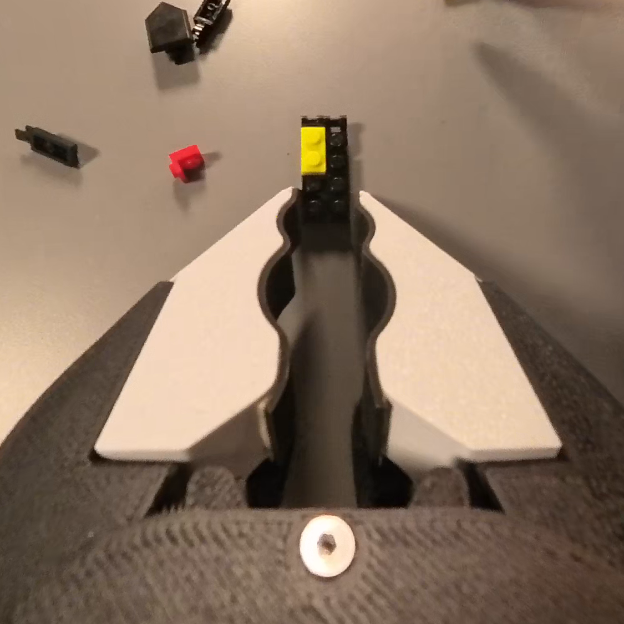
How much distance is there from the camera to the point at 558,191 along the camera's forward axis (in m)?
0.149

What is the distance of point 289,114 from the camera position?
154 mm

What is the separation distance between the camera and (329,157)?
0.476 ft

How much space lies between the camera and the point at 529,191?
149mm

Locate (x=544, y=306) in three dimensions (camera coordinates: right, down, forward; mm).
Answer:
(77, -4, 145)

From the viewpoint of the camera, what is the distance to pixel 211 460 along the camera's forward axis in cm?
6.9

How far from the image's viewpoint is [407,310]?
88 mm

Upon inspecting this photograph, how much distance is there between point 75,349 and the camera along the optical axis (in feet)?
0.478

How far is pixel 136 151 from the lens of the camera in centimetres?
15.3

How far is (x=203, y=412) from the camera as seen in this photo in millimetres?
73
